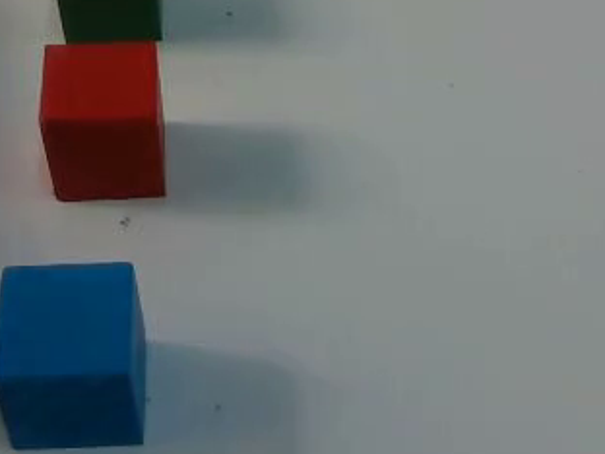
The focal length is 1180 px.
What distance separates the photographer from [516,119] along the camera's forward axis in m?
0.574

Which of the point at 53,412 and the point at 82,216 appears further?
the point at 82,216

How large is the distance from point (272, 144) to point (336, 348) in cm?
12.4

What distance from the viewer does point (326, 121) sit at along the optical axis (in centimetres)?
57.3

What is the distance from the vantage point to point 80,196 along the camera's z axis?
20.92 inches

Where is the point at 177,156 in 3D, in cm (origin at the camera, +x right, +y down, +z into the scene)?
(-5.9, -3.4, 55.7)

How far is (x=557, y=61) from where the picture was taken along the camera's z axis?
0.604 meters

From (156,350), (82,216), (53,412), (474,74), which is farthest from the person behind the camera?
(474,74)

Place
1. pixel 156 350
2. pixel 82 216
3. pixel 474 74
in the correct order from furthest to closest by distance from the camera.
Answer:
pixel 474 74 → pixel 82 216 → pixel 156 350

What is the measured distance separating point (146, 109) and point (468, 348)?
0.167m

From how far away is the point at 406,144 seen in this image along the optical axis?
0.562 m

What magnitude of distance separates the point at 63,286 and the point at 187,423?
7.3 cm

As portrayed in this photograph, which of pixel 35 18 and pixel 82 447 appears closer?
pixel 82 447

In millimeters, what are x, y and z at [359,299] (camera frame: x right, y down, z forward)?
(24, 31, 497)

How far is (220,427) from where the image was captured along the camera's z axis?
0.454m

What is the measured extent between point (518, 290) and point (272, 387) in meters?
0.115

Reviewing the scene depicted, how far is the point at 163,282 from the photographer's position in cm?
50.3

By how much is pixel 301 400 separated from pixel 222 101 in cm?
18.2

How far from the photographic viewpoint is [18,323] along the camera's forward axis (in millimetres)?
423

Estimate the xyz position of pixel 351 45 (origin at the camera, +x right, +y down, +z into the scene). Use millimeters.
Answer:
(25, -94, 612)

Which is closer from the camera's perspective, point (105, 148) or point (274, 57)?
point (105, 148)

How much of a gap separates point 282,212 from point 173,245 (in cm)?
5.2

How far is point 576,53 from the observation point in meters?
0.607
